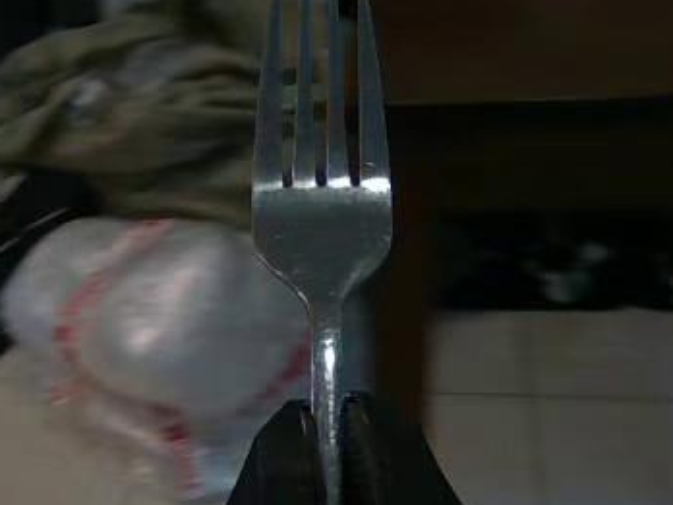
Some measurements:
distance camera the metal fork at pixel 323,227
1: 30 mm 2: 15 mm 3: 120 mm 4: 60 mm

3: 120 mm

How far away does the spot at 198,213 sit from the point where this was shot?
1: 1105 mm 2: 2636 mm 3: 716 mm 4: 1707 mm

1: 1105 mm

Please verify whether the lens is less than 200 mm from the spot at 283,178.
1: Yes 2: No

1: Yes

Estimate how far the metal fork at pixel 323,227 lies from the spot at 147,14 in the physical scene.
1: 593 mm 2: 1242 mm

2: 1242 mm

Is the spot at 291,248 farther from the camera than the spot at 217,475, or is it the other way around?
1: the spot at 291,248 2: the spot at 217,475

2: the spot at 217,475

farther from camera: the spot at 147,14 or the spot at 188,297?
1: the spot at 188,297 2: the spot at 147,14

2: the spot at 147,14

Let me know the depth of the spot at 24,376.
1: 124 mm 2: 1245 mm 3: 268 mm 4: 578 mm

2: 1245 mm

